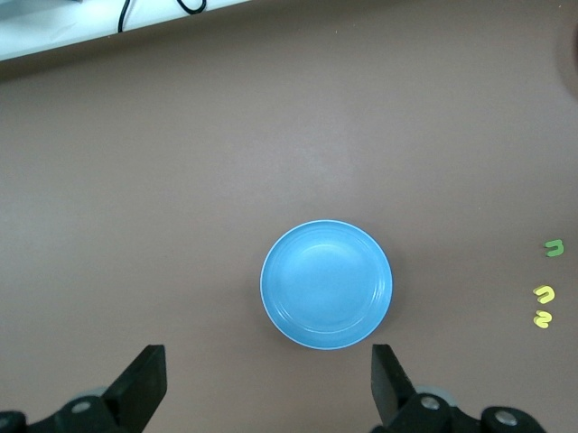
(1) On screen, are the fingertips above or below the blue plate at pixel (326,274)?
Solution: Below.
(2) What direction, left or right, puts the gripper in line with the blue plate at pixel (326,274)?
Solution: Right.
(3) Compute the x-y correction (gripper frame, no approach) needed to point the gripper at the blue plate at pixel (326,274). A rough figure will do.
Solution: Right by 2 in and down by 2 in.
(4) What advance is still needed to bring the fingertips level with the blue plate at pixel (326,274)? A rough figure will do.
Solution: Approximately 15 in.
